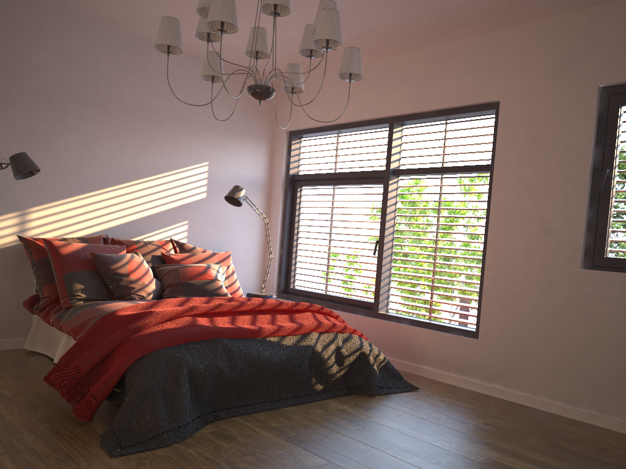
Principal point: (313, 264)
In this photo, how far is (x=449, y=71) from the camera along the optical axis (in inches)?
183

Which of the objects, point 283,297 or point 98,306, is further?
point 283,297

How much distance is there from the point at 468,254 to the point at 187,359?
8.71 ft

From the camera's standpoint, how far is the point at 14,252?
4.57 metres

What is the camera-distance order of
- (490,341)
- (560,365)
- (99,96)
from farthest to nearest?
1. (99,96)
2. (490,341)
3. (560,365)

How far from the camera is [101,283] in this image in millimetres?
4337

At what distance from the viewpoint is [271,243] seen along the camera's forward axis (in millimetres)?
6356

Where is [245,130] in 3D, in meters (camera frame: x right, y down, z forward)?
(-0.76, -1.49, 6.07)

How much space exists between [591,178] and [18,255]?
4565mm

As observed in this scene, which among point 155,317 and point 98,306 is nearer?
point 155,317

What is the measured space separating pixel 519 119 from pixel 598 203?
89cm

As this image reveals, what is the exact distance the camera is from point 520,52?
420 centimetres

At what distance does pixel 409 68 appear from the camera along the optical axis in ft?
16.3

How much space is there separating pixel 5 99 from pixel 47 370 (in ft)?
7.37

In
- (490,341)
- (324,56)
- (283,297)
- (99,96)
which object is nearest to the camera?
(490,341)

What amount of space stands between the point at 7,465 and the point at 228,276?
9.50 feet

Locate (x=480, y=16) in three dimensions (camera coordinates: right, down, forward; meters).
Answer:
(1.27, -1.88, 4.11)

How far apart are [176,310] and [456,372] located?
2426mm

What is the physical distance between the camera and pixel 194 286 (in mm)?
4594

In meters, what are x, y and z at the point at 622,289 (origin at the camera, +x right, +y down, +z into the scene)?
(2.07, 0.17, 3.63)

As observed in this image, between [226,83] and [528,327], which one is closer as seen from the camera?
[528,327]

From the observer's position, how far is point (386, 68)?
16.9 feet

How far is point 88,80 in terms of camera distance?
4.86m
